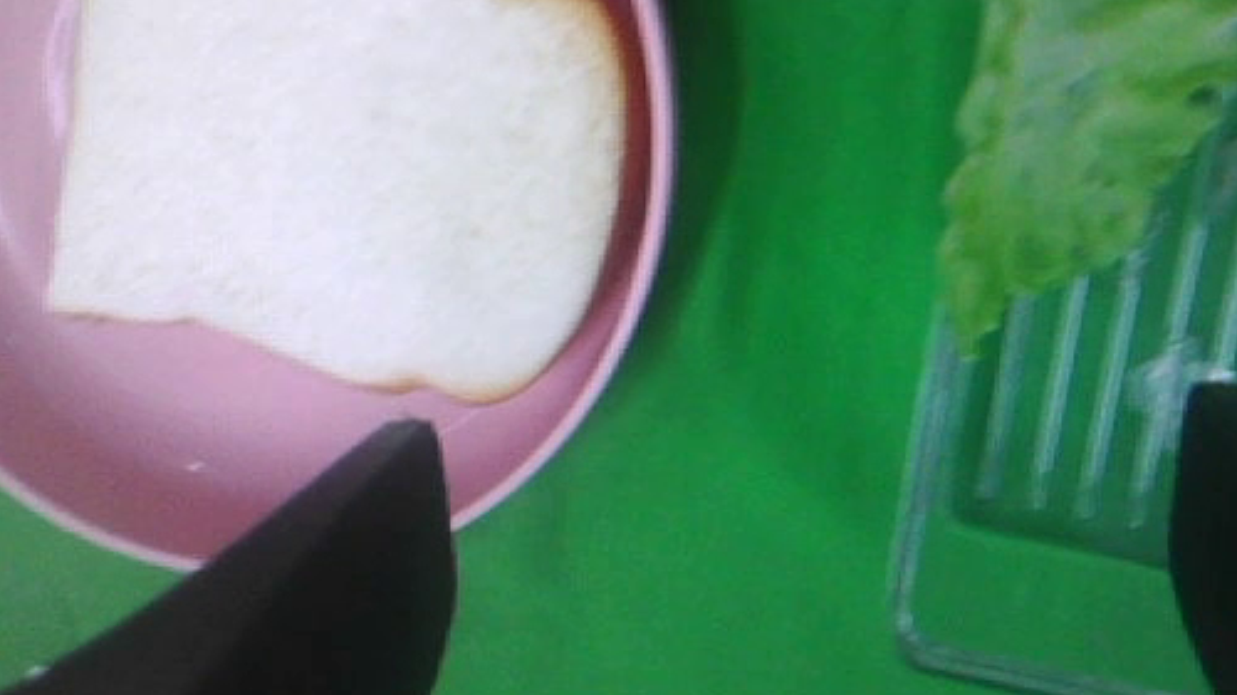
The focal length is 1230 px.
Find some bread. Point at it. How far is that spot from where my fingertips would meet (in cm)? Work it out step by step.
Where the fingertips would meet: pixel (789, 493), depth ≈ 12.0 cm
Bread: pixel (345, 152), depth ≈ 26.3 cm
Forward = object depth - fingertip depth = 26.3 - 12.0 = 14.3 cm
Right of the fingertips ≈ -9.4 cm
Down from the fingertips ≈ -3.5 cm
Straight-line distance = sqrt(forward^2 + right^2 + down^2) = sqrt(14.3^2 + (-9.4)^2 + (-3.5)^2) = 17.5 cm
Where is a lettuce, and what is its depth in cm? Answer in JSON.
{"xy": [1119, 3], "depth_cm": 25.3}
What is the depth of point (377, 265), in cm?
26.7
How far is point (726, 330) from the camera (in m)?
0.288
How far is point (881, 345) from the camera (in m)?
0.282
